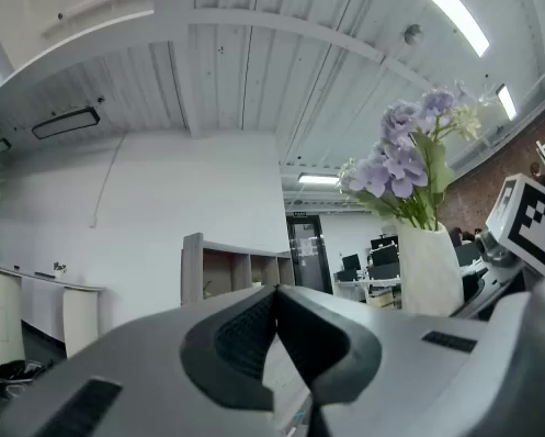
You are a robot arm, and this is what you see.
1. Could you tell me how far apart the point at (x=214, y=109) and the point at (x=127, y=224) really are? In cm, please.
~150.0cm.
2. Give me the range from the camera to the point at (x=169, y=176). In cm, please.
~149.0cm.
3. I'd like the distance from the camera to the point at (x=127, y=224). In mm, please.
~1242mm.
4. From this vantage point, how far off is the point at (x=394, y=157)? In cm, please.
~12.5cm.
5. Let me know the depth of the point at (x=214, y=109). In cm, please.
~157.7cm.
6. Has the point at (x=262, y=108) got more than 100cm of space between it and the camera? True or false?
True.
